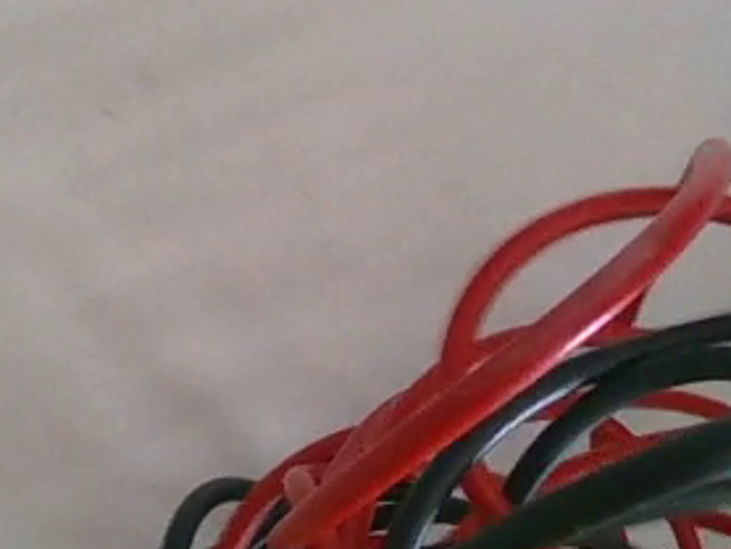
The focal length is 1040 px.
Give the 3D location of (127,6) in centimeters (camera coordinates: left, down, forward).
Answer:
(4.0, -4.4, 17.4)

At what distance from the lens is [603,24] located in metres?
0.214

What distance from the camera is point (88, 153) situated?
0.165 m

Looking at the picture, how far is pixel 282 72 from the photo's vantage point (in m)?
0.183

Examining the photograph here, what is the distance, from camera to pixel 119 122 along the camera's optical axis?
0.168 metres

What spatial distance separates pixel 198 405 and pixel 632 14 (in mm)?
123

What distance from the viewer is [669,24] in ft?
0.727

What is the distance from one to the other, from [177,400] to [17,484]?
27mm

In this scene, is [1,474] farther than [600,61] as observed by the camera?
No

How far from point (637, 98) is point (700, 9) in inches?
1.16

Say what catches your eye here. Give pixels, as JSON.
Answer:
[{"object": "cables", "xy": [669, 513]}]

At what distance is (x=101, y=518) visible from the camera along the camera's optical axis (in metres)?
0.152

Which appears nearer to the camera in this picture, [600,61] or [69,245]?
[69,245]

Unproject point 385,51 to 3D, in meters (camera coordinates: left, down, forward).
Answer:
(-0.003, -0.040, 0.192)

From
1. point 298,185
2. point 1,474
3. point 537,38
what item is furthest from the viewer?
point 537,38

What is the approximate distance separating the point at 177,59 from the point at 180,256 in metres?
0.034

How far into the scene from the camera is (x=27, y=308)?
155mm

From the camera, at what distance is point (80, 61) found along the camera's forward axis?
0.168 meters
